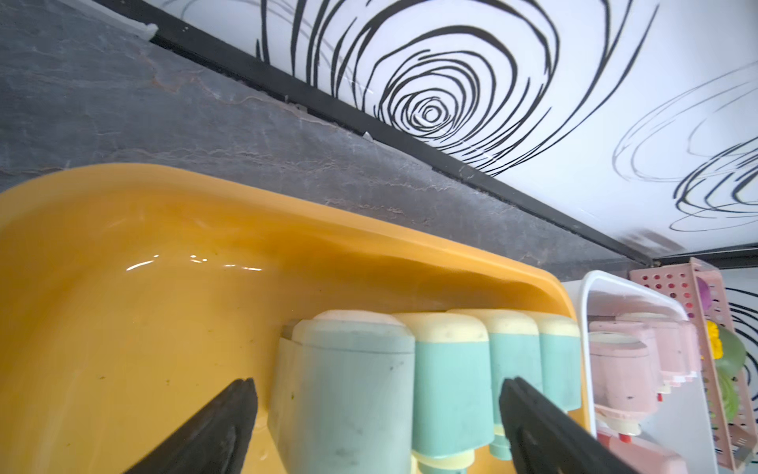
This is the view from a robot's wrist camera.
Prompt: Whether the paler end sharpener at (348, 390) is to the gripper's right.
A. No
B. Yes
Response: A

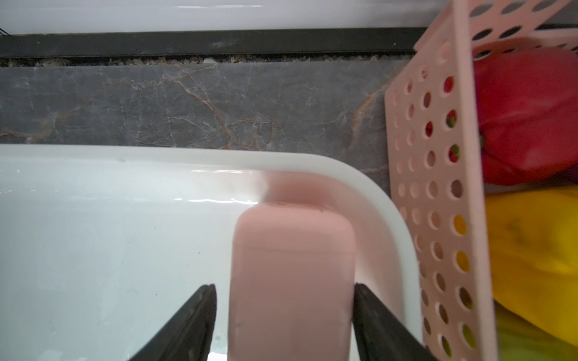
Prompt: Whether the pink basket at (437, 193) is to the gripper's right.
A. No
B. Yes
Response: B

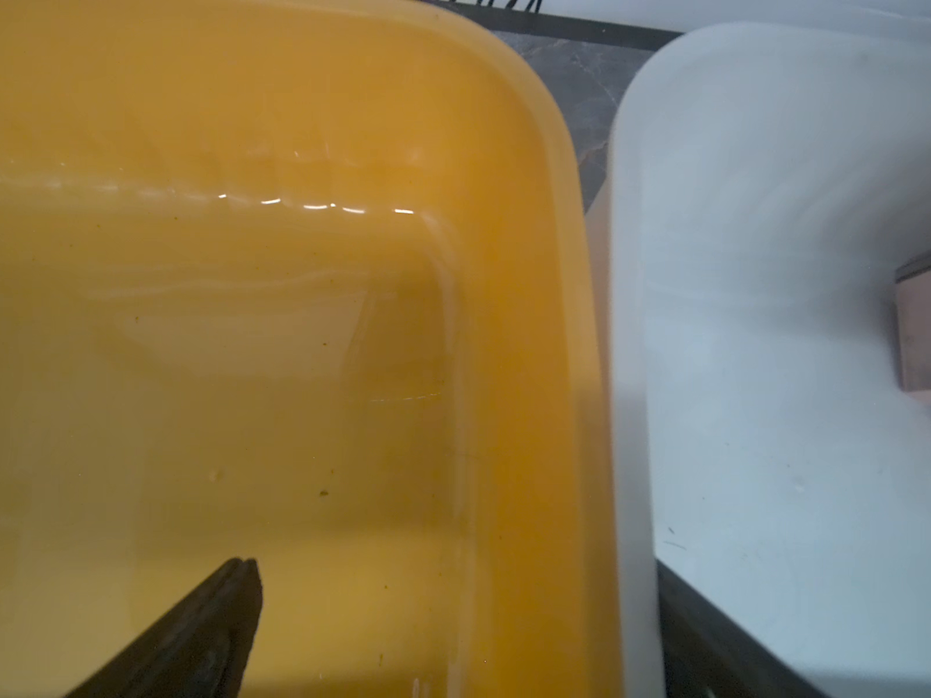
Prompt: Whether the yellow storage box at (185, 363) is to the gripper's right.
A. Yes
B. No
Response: B

